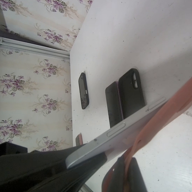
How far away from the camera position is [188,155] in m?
0.15

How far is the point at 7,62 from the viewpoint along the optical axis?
796 millimetres

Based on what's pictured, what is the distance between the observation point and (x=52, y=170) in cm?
10.7

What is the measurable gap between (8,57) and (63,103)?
36.7 cm

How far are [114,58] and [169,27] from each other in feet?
0.59

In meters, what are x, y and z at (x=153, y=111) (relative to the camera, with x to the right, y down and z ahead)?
(0.047, 0.012, 0.088)

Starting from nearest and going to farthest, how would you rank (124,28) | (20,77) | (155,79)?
(155,79) < (124,28) < (20,77)

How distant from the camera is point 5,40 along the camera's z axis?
2.568 ft

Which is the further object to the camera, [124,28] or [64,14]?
[64,14]

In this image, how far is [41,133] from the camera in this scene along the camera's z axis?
2.541 ft

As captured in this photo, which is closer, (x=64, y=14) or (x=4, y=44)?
(x=64, y=14)

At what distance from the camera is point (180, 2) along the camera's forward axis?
162 millimetres

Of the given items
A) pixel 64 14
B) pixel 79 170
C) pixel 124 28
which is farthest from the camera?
pixel 64 14

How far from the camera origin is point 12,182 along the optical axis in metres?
0.10

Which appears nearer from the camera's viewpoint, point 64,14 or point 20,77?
point 64,14

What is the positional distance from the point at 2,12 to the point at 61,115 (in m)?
0.55

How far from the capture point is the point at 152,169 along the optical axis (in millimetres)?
208

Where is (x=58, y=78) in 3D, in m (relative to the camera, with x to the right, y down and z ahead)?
(-0.235, -0.107, 0.876)

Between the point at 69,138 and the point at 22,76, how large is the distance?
1.437 ft

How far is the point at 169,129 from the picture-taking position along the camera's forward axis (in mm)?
176

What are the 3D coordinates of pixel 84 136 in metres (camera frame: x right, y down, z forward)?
(-0.046, 0.173, 0.575)

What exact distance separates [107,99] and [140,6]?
23.2 centimetres

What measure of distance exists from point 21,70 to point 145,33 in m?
0.78
